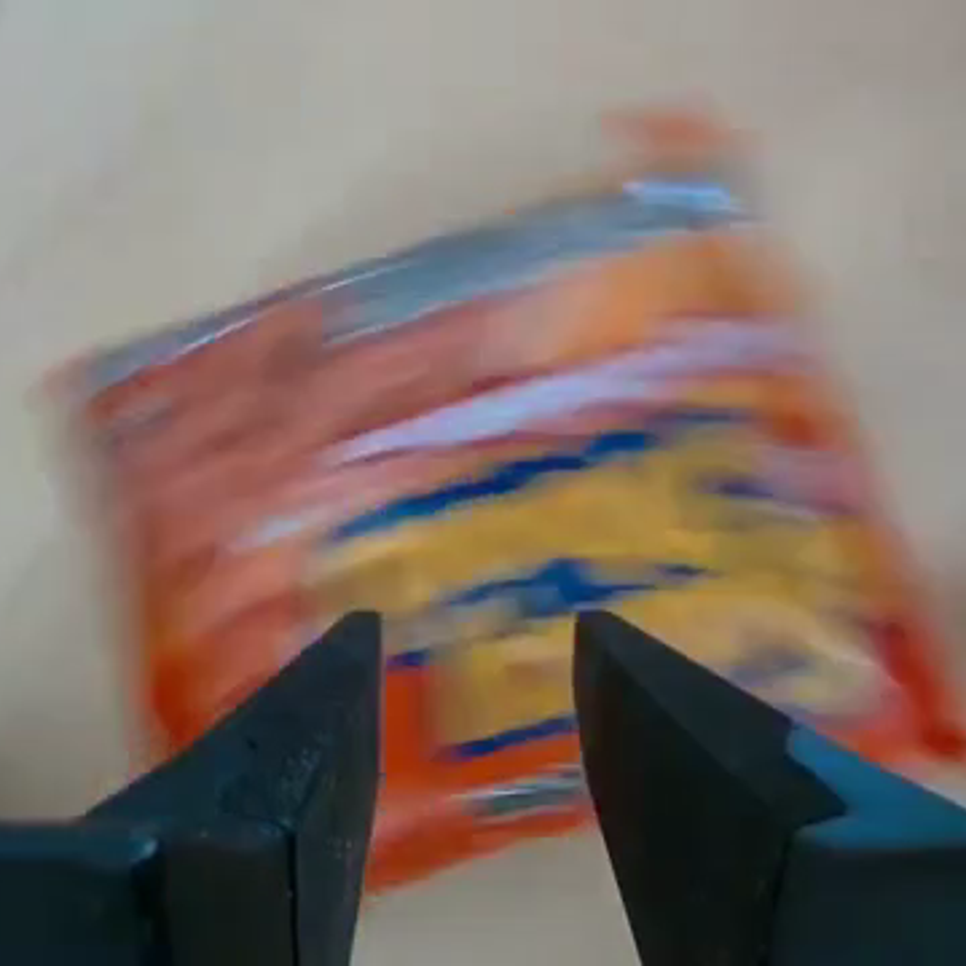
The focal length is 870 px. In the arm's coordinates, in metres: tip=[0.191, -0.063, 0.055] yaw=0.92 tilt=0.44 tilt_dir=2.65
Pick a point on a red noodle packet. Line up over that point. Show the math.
Red noodle packet: at (508, 618)
Where the gripper would land: (472, 627)
Offset right in the image ≈ 0.007 m
Offset up in the image ≈ 0.001 m
Image right, in the arm's axes = (cos(yaw), sin(yaw)) = (cos(0.92), sin(0.92)) = (0.606, 0.796)
Image up, in the arm's axes = (-sin(yaw), cos(yaw)) = (-0.796, 0.606)
Move = offset right × image right + offset up × image up = 0.007 × (0.606, 0.796) + 0.001 × (-0.796, 0.606) = (0.003, 0.006) m
Goal = tip + move = (0.191, -0.063) + (0.003, 0.006) = (0.194, -0.057) m
Distance to move = √(0.003² + 0.006²) = 0.007 m
Lined up before moving (within 0.02 m)? 0.007 < 0.02, so yes
